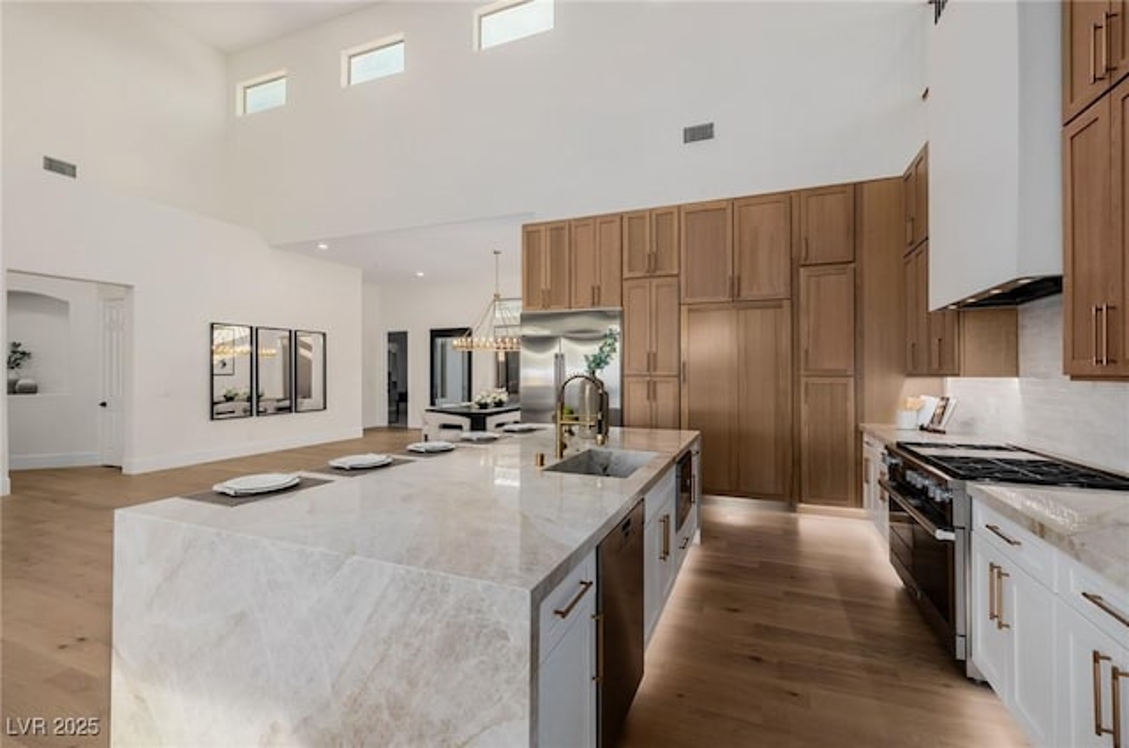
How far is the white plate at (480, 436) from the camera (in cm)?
295.4
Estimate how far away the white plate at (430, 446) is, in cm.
250.1
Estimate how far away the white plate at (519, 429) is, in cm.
343.2
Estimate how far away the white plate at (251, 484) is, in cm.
167.8
